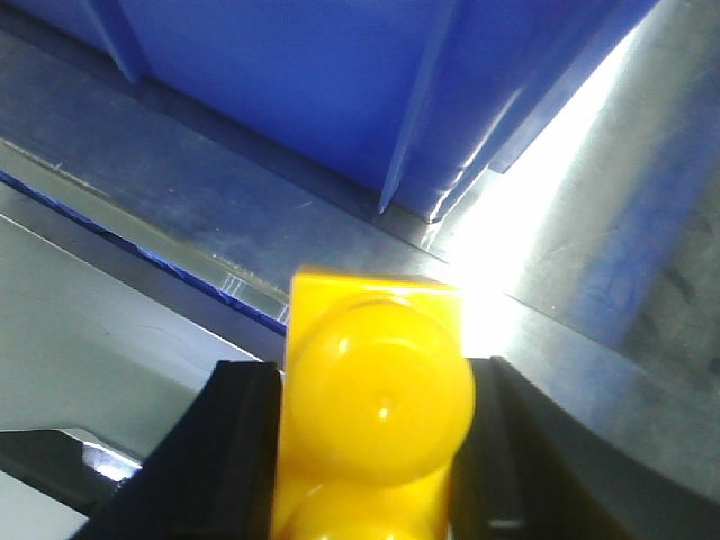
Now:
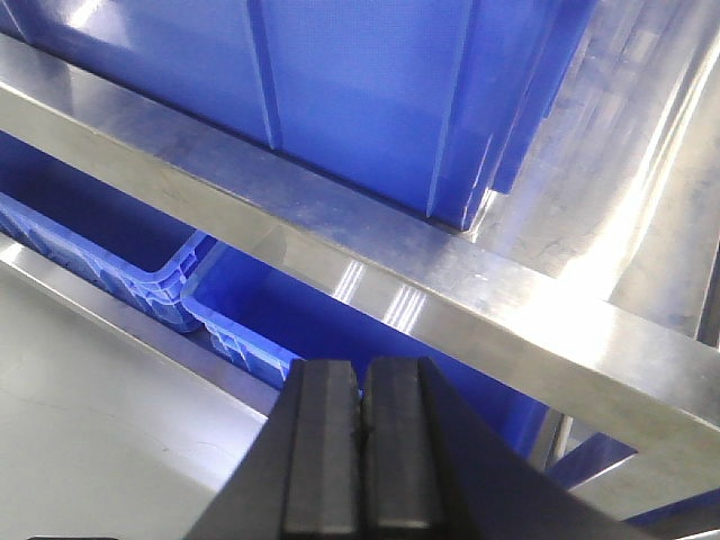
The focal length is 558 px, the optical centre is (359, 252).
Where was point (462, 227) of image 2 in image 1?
[432, 220]
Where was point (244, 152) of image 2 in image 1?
[83, 91]
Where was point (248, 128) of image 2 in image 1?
[90, 44]
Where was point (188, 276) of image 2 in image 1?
hidden
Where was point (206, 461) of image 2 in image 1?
[152, 345]
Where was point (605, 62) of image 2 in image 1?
out of view
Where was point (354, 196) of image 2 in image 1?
[265, 178]
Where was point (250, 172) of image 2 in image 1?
[92, 131]
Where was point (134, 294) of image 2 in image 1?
[35, 191]
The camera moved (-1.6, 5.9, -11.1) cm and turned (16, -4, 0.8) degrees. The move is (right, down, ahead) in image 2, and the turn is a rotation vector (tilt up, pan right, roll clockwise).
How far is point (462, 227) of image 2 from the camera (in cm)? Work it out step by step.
In image 1: (432, 220)
Lens distortion: small
Without the rotation = (432, 220) rotated by (-16, 4, -0.8) degrees = (475, 377)
Disparity in y = 377 - 227 = 150 px
Pixels from centre = 377 - 252 = 125 px
Depth = (focal length * move down - pixels from centre * move ahead) / disparity = (558 * 5.9 - 125 * (-11.1)) / 150 = (3292.2 - (-1387.5)) / 150 = 4679.7 / 150 = 31.2 cm
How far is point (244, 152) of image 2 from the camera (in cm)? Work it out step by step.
In image 1: (83, 91)
Lens distortion: small
Without the rotation = (83, 91) rotated by (-16, 4, -0.8) degrees = (138, 257)
Disparity in x = 138 - 244 = -106 px
Pixels from centre = 138 - 359 = -221 px
Depth = (focal length * move right - pixels from centre * move ahead) / disparity = (558 * (-1.6) - (-221) * (-11.1)) / (-106) = (-892.8 - 2453.1) / (-106) = -3345.9 / (-106) = 31.6 cm
